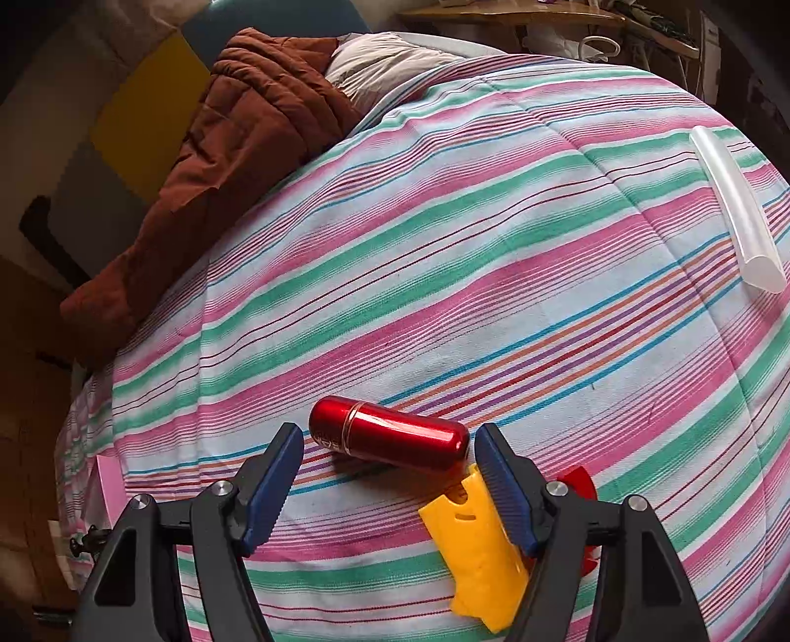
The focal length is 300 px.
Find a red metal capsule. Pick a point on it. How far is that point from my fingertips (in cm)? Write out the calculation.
Where the fingertips would meet: pixel (390, 428), depth: about 12.9 cm
Red metal capsule: pixel (389, 439), depth: about 11.7 cm
Ahead = object depth - fingertip depth = 11.7 - 12.9 = -1.2 cm
Right of the fingertips: about 0.0 cm
Down from the fingertips: about 0.1 cm
Distance = sqrt(ahead^2 + right^2 + down^2) = sqrt((-1.2)^2 + 0.0^2 + 0.1^2) = 1.2 cm
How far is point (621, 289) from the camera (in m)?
0.119
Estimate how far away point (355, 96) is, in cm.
26.8
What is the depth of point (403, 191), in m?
0.188
